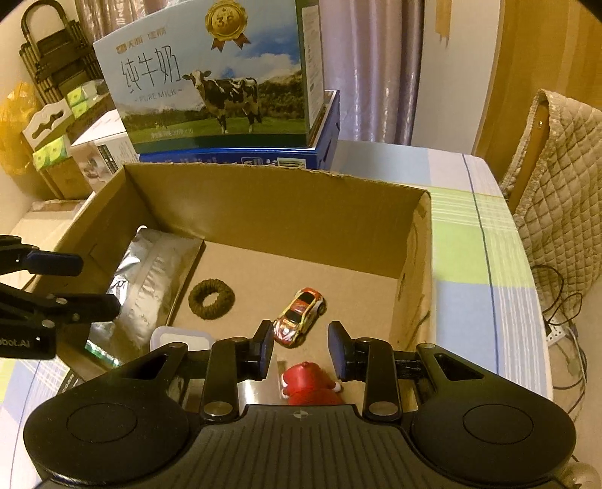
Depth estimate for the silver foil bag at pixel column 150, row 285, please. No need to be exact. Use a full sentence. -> In camera coordinates, the silver foil bag at pixel column 150, row 285 has a depth of 28 cm.
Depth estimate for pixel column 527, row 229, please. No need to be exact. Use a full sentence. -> In camera coordinates, pixel column 527, row 229 has a depth of 42 cm.
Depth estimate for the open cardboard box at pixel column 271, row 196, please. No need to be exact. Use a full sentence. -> In camera coordinates, the open cardboard box at pixel column 271, row 196 has a depth of 26 cm.
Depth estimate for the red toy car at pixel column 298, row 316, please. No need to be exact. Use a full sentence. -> In camera coordinates, the red toy car at pixel column 298, row 316 has a depth of 27 cm.
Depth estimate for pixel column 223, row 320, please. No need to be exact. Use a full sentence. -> In camera coordinates, pixel column 223, row 320 has a depth of 29 cm.
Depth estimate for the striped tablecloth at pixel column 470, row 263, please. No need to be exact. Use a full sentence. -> In camera coordinates, the striped tablecloth at pixel column 470, row 263 has a depth of 31 cm.
